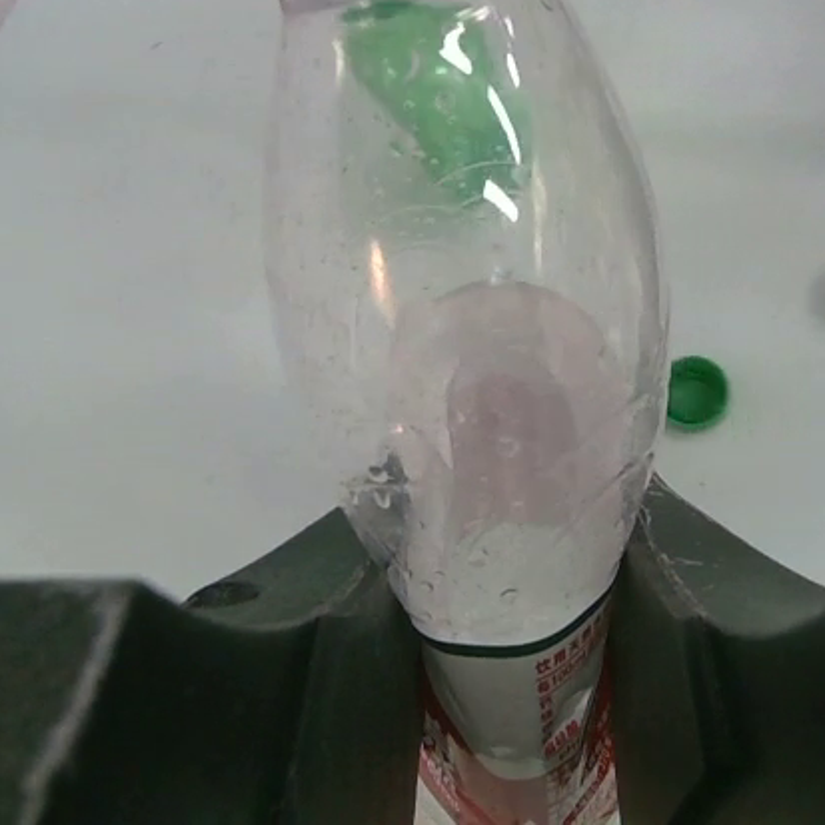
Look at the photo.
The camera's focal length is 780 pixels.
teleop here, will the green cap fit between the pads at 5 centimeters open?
Yes
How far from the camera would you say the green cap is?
32.5 centimeters
